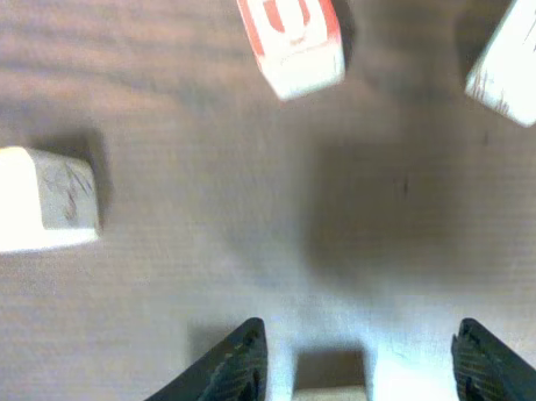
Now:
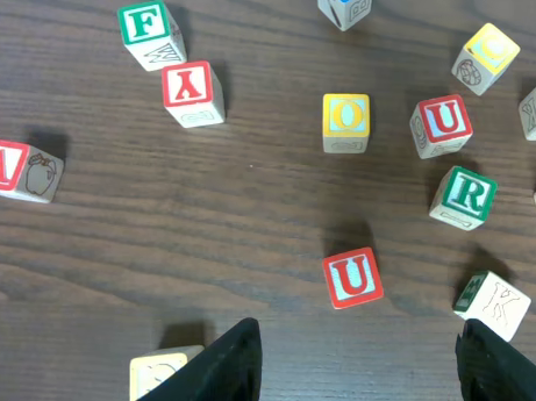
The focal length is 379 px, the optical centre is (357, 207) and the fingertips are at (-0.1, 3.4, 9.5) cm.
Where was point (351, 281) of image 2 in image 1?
[286, 24]
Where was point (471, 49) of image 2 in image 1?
out of view
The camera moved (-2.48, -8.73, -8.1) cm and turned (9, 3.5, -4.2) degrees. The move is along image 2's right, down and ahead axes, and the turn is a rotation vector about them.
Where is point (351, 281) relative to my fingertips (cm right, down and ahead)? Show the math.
In image 1: (286, 24)
Lens distortion: small
Without the rotation = (286, 24) rotated by (-9, -3.5, 4.2) degrees = (278, 86)
Disparity in y = 86 - 281 = -195 px
Pixels from centre = 86 - 207 = -121 px
Depth = (focal length · move down - pixels from centre · move ahead) / disparity = (379 · (-8.73) - (-121) · (-8.1)) / (-195) = (-3308.67 - 980.1) / (-195) = -4288.77 / (-195) = 22.0 cm
Right of the camera = (x - centre x) · depth / focal length = (351 - 357) · 22.0 / 379 = -0.3 cm
Down from the camera = (y - centre y) · depth / focal length = (281 - 207) · 22.0 / 379 = 4.3 cm
Offset = (right, down, depth) - fingertips = (-0.3, 4.3, 22.0) - (-0.1, 3.4, 9.5) = (-0.2, 0.9, 12.5) cm
Between the fingers? no
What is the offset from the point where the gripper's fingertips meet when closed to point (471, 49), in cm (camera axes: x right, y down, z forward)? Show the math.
In image 1: out of view, so can't triangulate
Depth by eye ≈ 25.4 cm
Right of the camera = (x - centre x) · depth / focal length = (471 - 357) · 25.4 / 379 = 7.6 cm
Down from the camera = (y - centre y) · depth / focal length = (49 - 207) · 25.4 / 379 = -10.6 cm
Offset = (right, down, depth) - fingertips = (7.6, -10.6, 25.4) - (-0.1, 3.4, 9.5) = (7.7, -14.0, 15.9) cm
Between the fingers? no
